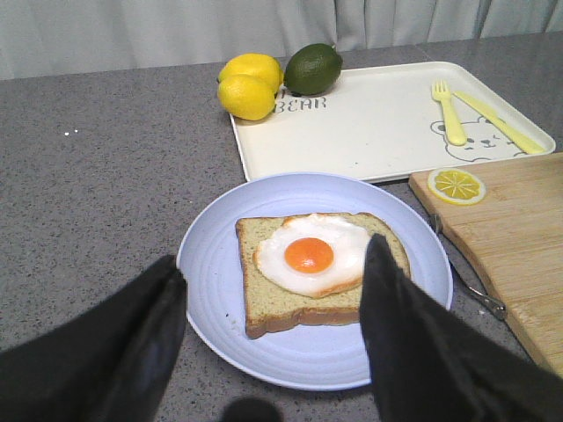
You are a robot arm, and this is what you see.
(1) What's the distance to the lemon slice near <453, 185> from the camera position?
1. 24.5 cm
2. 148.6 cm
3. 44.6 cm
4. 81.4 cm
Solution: 3.
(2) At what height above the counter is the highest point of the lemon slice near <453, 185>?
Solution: 2.2 cm
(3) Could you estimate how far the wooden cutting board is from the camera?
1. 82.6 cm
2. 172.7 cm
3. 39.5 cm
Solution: 3.
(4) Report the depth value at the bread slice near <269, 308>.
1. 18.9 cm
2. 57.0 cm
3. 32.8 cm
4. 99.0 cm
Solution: 3.
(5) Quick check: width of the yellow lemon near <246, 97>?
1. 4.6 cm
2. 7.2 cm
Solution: 2.
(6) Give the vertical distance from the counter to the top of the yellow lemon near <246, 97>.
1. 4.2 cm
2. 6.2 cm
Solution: 2.
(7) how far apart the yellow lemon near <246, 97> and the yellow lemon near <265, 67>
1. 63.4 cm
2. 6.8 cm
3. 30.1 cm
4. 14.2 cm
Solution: 2.
